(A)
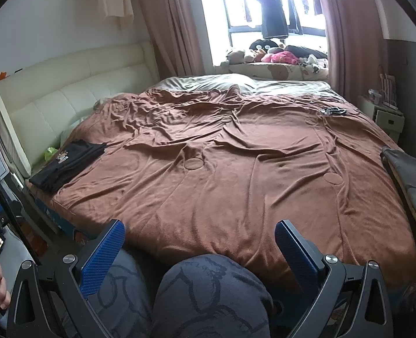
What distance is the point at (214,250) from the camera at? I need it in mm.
Around 229 millimeters

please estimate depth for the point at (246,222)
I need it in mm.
Around 262 millimeters

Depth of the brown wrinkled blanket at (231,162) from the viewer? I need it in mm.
Around 392 millimeters

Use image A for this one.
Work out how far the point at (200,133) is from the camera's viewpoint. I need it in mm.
Around 528 millimeters

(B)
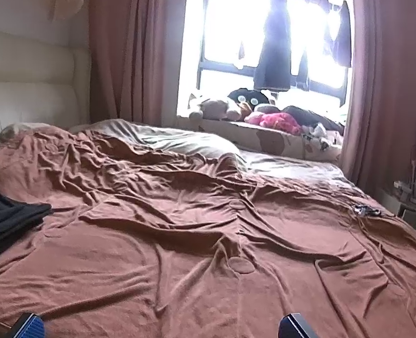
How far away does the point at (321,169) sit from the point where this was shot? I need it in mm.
Around 1634 millimeters

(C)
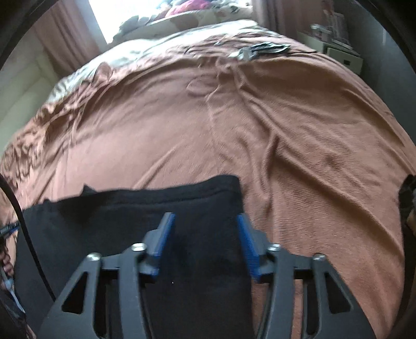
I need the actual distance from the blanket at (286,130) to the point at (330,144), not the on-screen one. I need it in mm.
Around 66 millimeters

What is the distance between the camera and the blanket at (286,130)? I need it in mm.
Around 193 millimeters

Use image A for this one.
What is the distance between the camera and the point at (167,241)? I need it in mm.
Around 247 millimeters

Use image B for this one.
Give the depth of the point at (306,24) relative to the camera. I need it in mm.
Around 2166 millimeters

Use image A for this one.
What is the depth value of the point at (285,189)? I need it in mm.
Around 308 millimeters

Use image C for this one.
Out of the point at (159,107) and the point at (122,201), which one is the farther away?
The point at (159,107)

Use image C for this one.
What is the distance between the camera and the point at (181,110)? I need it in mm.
Around 248 millimeters

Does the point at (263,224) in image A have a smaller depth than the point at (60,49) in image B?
Yes

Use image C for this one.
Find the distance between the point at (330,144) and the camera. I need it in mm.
Around 170 millimeters

